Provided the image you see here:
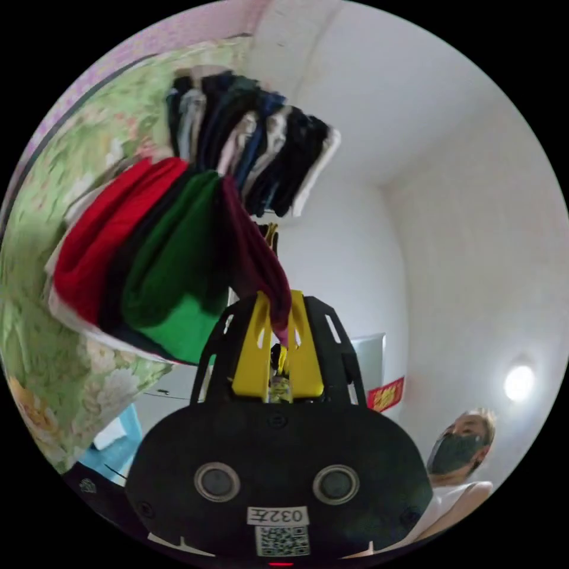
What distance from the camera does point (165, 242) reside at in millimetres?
129

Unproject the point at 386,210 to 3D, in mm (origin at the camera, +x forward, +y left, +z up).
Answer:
(2004, -1472, 1168)

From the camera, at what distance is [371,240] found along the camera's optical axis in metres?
1.862

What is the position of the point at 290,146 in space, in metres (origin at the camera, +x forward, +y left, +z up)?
(0.337, -0.012, 0.375)

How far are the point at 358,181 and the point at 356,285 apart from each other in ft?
5.329

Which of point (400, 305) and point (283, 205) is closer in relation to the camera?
point (283, 205)

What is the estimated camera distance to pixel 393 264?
1861 mm

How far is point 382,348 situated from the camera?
1.691m

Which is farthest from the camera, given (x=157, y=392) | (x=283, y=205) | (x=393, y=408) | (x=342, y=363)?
(x=393, y=408)

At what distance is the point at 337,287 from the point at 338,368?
1707 mm

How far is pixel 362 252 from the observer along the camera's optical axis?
5.938ft

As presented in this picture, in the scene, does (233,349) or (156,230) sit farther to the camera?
(156,230)

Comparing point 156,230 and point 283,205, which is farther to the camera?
point 283,205

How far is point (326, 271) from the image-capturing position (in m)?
1.702

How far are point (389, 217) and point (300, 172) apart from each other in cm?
224.5

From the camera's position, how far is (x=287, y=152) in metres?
0.357

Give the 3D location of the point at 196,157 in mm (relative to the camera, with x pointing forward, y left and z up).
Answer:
(322, 239, 356)

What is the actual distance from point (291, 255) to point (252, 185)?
1224mm

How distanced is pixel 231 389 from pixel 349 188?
257.1 centimetres

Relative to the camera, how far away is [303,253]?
1.696m

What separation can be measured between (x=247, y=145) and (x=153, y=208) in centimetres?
34.8

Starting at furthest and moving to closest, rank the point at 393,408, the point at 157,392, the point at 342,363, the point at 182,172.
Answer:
1. the point at 393,408
2. the point at 157,392
3. the point at 182,172
4. the point at 342,363

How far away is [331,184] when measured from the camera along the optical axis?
192.6 cm
